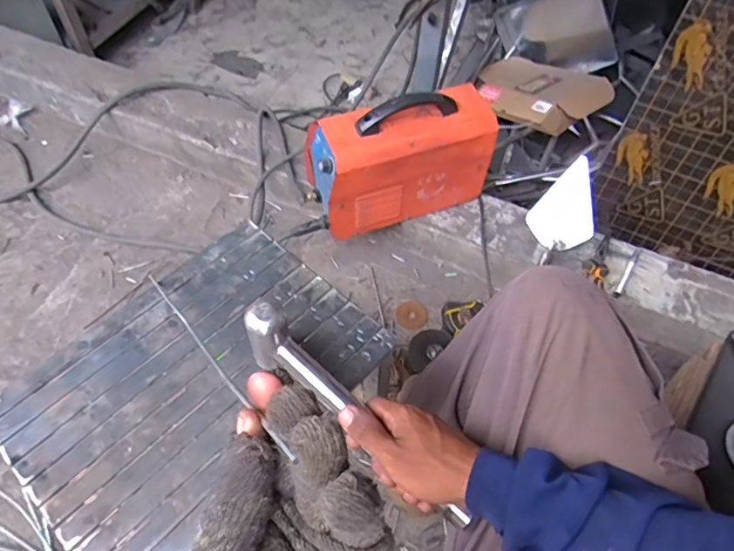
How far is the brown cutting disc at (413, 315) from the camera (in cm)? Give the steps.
Edge pixels: (395, 315), (428, 315)
Real size ≈ 6.7 cm
Size in the image = 428 − 395 = 33 px
Focal length ≈ 500 px
Depth = focal length × real size / size in the image = 500 × 6.7 / 33 = 101.5 cm
